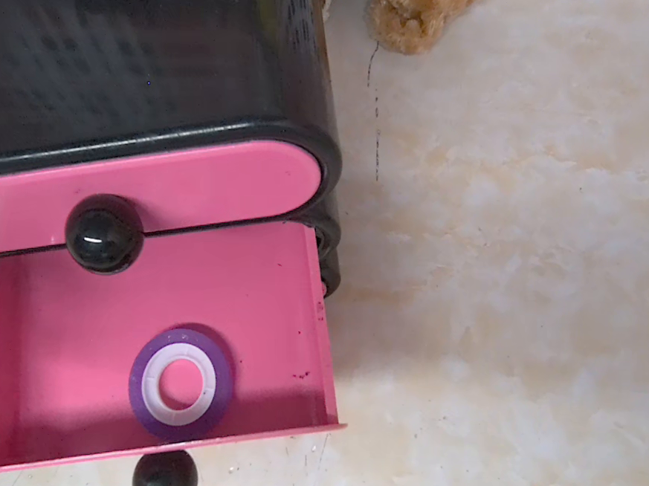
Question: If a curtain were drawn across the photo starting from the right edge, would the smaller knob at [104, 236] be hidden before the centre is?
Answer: No

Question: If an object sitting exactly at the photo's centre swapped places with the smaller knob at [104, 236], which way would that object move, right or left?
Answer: Left

